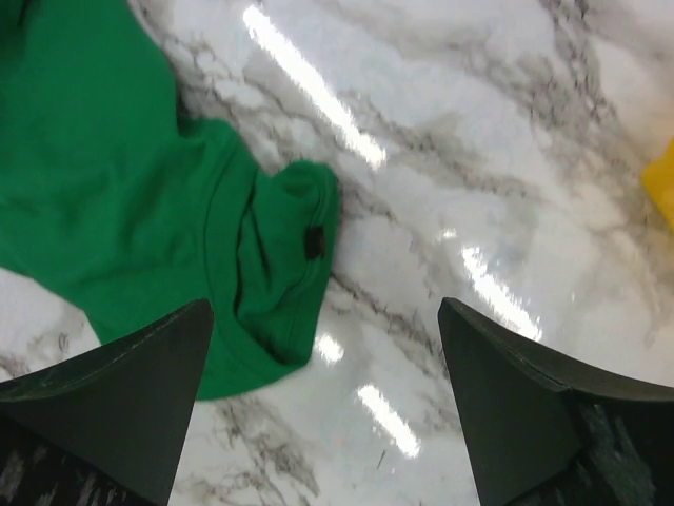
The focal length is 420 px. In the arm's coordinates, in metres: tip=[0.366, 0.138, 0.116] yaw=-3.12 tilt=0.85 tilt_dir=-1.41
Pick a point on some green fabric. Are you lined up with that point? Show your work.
Green fabric: at (139, 210)
Going straight down, the gripper lands at: (356, 281)
Offset right in the image ≈ -0.122 m
Offset up in the image ≈ 0.044 m
Image right, in the arm's axes = (cos(yaw), sin(yaw)) = (cos(-3.12), sin(-3.12)) = (-1.000, -0.022)
Image up, in the arm's axes = (-sin(yaw), cos(yaw)) = (0.022, -1.000)
Move = offset right · image right + offset up · image up = -0.122 · (-1.000, -0.022) + 0.044 · (0.022, -1.000) = (0.123, -0.041) m
Goal = tip + move = (0.366, 0.138) + (0.123, -0.041) = (0.489, 0.097) m
Distance to move = √(0.123² + (-0.041)²) = 0.130 m
Lined up (within 0.02 m)? 0.130 ≥ 0.02, so no
